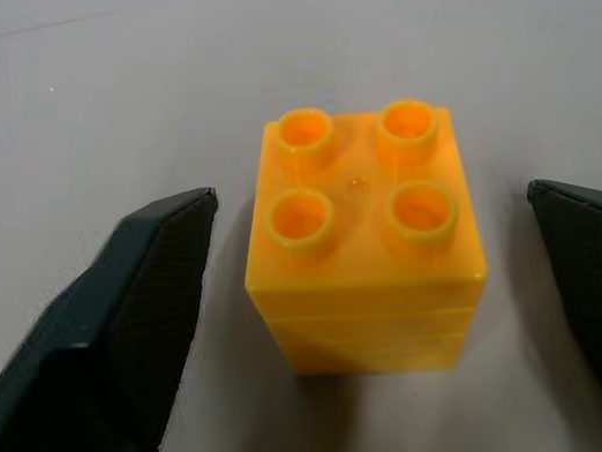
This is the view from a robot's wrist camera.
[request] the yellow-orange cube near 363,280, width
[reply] ~3.4cm
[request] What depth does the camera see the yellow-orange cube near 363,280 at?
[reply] ~6.4cm
